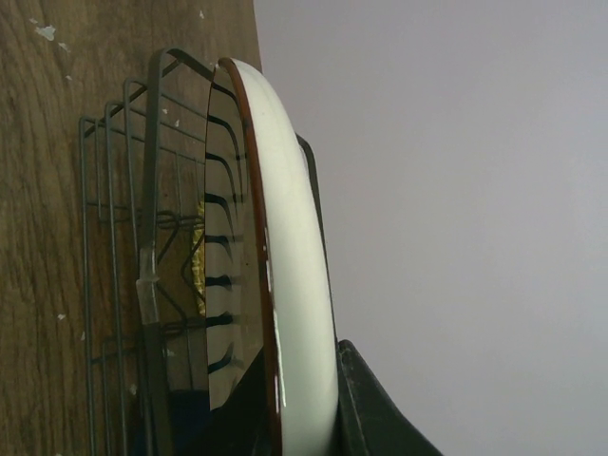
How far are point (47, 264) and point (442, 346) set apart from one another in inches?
18.40

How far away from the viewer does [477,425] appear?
19.21 inches

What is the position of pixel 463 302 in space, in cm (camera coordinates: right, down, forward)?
(21.7, 10.0, 49.6)

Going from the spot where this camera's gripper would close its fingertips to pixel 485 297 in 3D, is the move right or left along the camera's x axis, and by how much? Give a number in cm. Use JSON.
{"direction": "right", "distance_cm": 24.0}

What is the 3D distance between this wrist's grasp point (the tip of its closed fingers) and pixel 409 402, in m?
0.50

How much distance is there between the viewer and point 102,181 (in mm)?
300

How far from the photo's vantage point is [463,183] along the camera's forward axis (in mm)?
498

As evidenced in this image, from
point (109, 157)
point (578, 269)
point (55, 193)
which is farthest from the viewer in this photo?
point (578, 269)

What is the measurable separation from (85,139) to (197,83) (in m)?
0.19

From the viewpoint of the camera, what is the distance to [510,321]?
47.3cm

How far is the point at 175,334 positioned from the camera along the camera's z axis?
0.35 m

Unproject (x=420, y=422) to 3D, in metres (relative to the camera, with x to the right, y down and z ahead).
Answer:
(0.166, 0.273, 0.517)

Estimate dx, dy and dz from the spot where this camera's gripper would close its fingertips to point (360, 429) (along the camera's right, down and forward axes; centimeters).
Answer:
(0.7, -0.4, -4.0)

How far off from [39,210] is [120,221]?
66 millimetres

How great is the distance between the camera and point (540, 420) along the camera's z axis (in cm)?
45.9

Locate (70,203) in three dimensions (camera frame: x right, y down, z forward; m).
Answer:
(-0.171, -0.018, 0.272)

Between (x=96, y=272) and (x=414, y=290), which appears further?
(x=414, y=290)

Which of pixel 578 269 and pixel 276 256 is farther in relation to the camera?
pixel 578 269

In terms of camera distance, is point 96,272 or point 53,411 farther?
point 96,272

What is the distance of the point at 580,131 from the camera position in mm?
444

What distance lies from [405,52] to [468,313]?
1.237ft

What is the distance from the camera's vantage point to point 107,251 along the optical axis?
0.965ft

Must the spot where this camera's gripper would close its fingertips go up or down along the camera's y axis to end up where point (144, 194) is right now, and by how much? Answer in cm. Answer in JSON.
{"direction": "up", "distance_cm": 5.3}

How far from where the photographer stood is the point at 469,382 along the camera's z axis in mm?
492

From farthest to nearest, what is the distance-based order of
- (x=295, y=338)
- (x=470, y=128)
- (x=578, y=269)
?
1. (x=470, y=128)
2. (x=578, y=269)
3. (x=295, y=338)

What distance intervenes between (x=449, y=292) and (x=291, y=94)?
15.33 inches

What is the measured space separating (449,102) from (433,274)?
0.24 m
